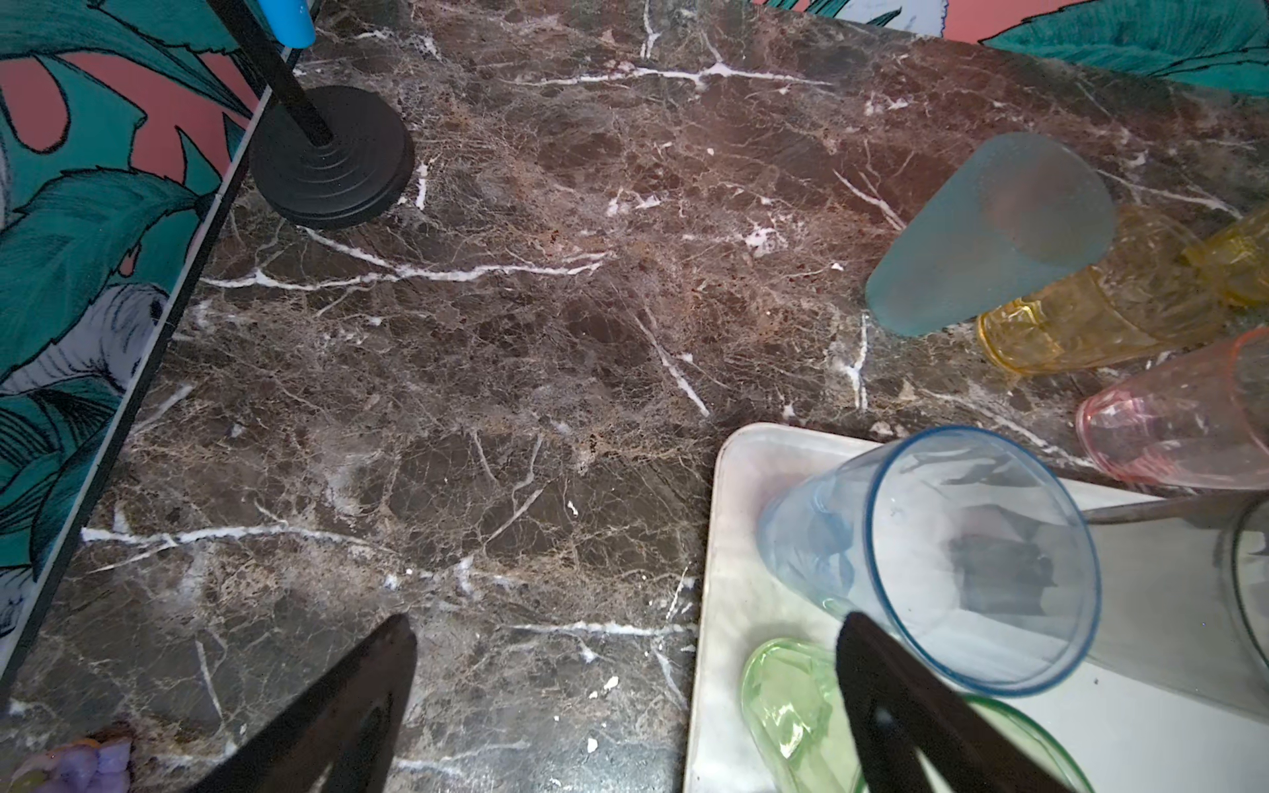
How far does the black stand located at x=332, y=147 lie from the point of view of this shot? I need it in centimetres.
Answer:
32.3 centimeters
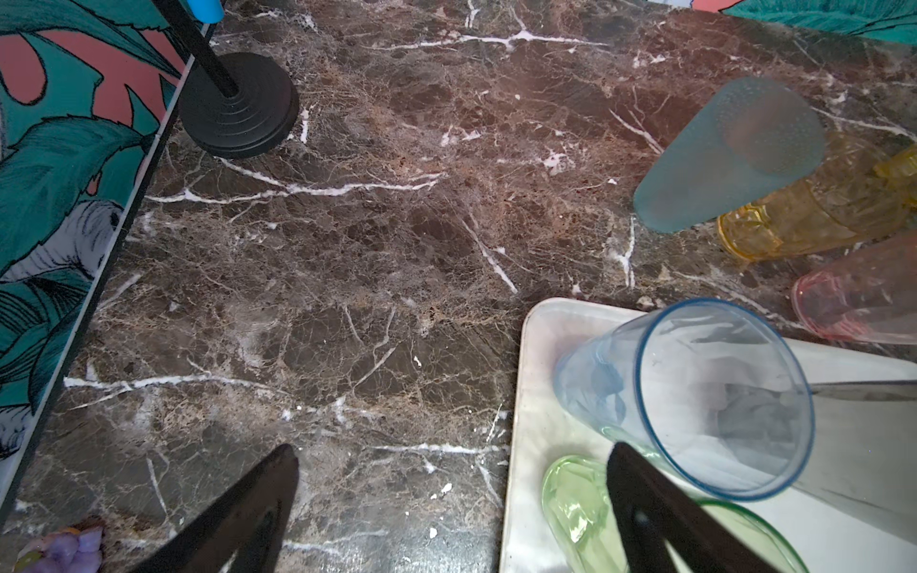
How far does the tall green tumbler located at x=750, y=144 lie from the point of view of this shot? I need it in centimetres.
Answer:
21.8 centimeters
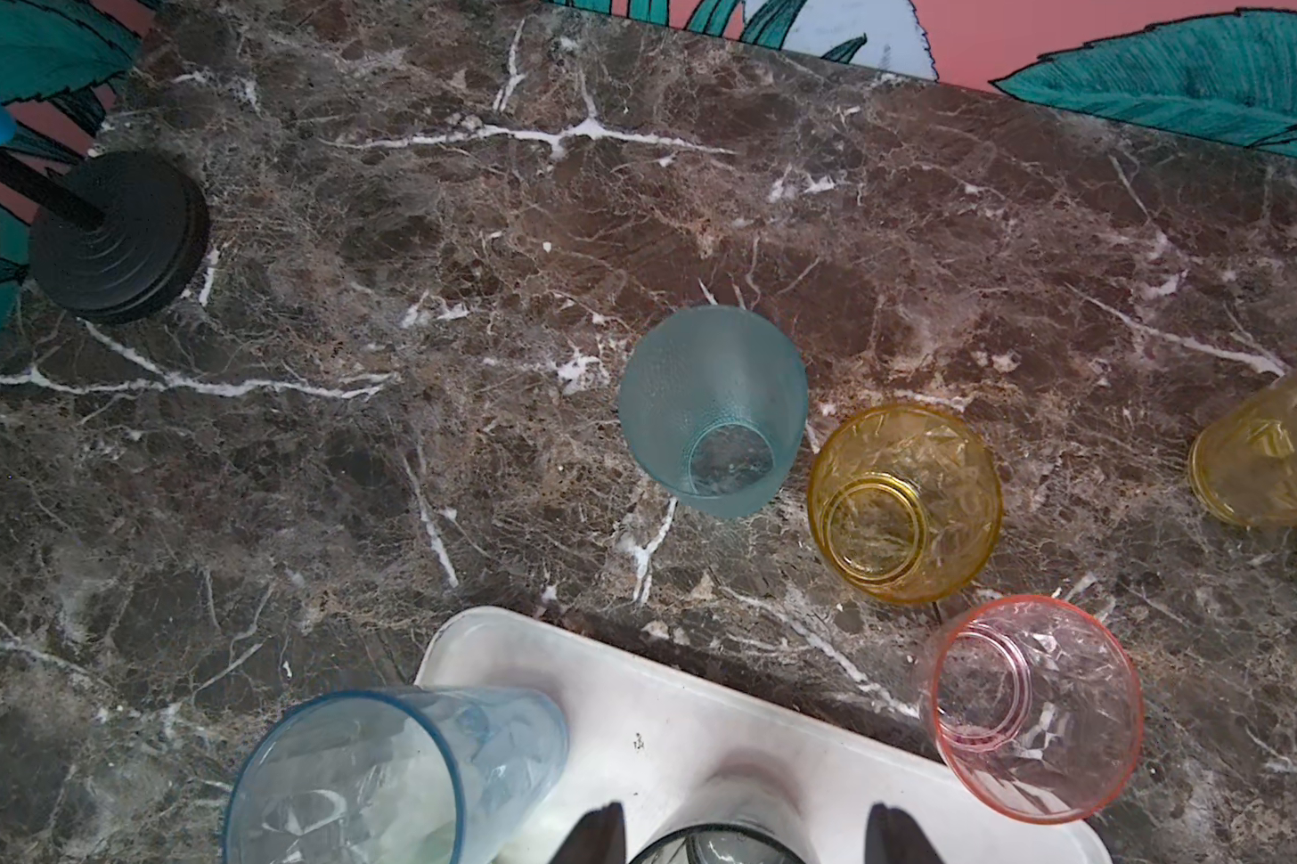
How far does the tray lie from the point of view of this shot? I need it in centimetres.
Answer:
33.4 centimeters
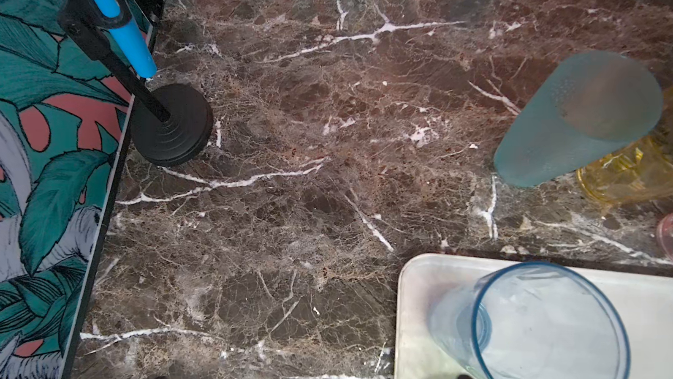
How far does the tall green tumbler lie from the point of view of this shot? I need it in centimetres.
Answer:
22.2 centimeters
